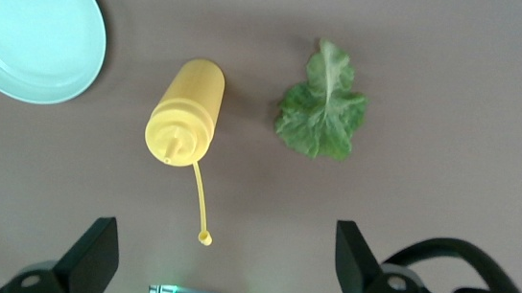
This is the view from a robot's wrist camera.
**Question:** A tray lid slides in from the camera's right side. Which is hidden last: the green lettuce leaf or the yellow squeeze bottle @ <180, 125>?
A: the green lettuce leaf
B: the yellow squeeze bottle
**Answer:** B: the yellow squeeze bottle

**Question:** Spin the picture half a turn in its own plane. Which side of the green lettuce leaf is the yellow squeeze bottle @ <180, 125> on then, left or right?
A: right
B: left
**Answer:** A: right

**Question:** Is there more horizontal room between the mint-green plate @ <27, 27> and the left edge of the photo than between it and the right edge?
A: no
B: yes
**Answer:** A: no

